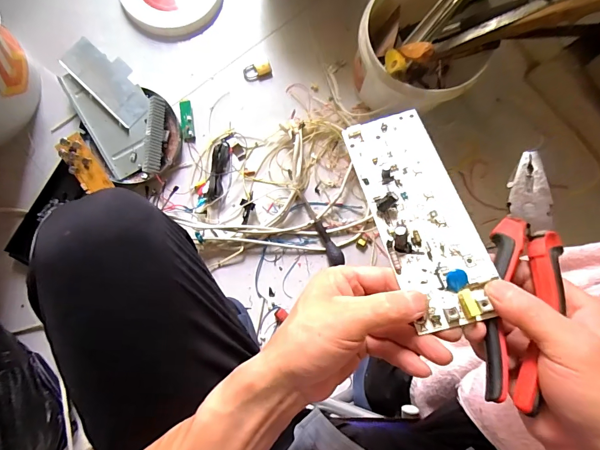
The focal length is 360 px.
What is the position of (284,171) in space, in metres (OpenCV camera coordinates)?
(-0.034, -0.110, 0.738)

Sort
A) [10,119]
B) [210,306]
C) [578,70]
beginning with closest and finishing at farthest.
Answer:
[210,306]
[10,119]
[578,70]

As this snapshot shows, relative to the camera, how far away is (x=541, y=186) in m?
0.297

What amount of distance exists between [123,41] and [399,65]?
559mm

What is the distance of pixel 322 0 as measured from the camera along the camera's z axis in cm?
76.2

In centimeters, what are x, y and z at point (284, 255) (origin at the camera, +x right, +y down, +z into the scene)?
(-3.5, 6.3, 73.4)

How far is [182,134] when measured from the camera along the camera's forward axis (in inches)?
28.73

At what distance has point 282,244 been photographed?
2.406ft

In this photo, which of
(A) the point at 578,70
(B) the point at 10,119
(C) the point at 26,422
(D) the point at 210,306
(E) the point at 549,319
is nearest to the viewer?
(E) the point at 549,319

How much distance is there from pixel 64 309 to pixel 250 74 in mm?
619

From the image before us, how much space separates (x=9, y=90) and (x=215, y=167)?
40.7 centimetres

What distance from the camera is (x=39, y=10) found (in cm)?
67.9

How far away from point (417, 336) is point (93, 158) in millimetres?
679

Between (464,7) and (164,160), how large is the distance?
619 mm

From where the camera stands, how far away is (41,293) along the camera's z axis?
0.919ft

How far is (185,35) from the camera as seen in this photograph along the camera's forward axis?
0.767m

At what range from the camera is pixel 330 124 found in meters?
0.750

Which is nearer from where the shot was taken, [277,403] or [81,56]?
[277,403]

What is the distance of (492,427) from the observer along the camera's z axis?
0.366 meters

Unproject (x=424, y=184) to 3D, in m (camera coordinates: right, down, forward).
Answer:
(0.104, -0.035, 0.314)

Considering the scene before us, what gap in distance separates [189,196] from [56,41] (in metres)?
0.433

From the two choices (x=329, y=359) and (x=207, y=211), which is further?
(x=207, y=211)
